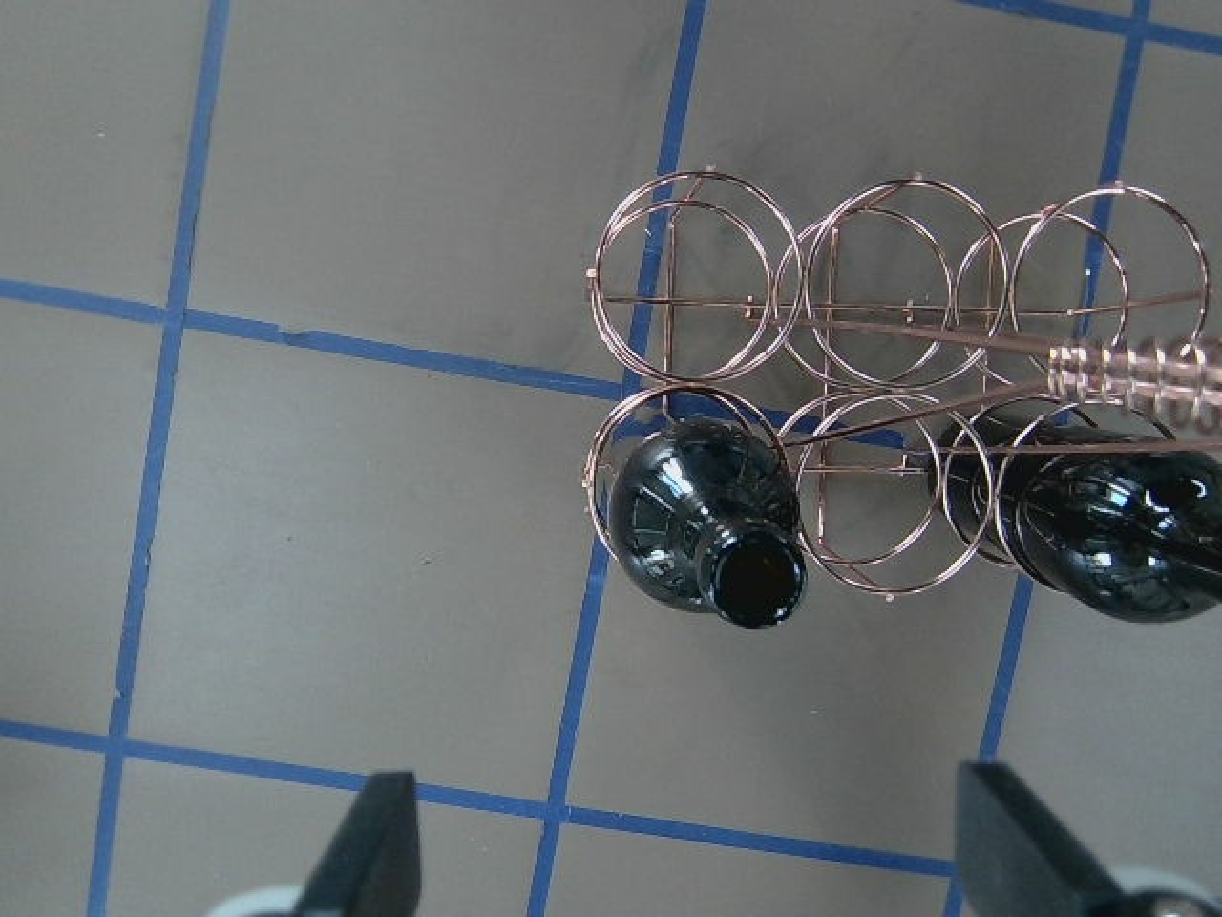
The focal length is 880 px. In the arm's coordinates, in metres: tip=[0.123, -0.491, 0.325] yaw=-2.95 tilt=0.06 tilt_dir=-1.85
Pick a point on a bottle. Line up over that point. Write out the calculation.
Bottle: at (684, 505)
Where the gripper would land: (622, 545)
Gap right in the image ≈ 0.016 m
Gap up in the image ≈ 0.037 m
Image right, in the arm's axes = (cos(yaw), sin(yaw)) = (cos(-2.95), sin(-2.95)) = (-0.982, -0.190)
Image up, in the arm's axes = (-sin(yaw), cos(yaw)) = (0.190, -0.982)
Move = gap right * image right + gap up * image up = 0.016 * (-0.982, -0.190) + 0.037 * (0.190, -0.982) = (-0.009, -0.039) m
New position = tip + move = (0.123, -0.491) + (-0.009, -0.039) = (0.114, -0.530) m
Distance to move = sqrt((-0.009)^2 + (-0.039)^2) = 0.040 m
Already lined up (within 0.02 m)? 0.040 >= 0.02, so no
